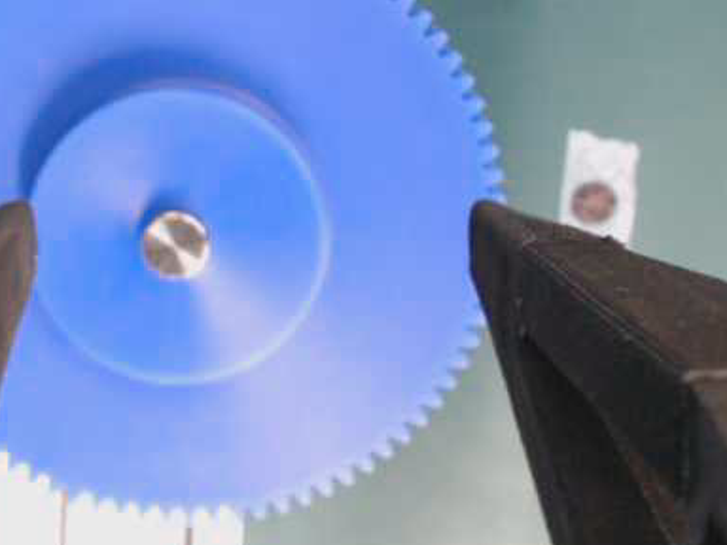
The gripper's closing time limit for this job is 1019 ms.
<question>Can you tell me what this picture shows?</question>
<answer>A close-up of a blue toothed gear with a metal pin at its center, seen between two dark gripper fingers above a greenish surface.</answer>
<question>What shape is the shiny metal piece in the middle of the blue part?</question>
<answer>Round, like a disc</answer>
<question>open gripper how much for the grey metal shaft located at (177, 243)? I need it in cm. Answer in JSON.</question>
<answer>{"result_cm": 1.0}</answer>
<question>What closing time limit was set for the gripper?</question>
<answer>1019 ms</answer>
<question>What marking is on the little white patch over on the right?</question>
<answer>It has a dark brownish round spot on it.</answer>
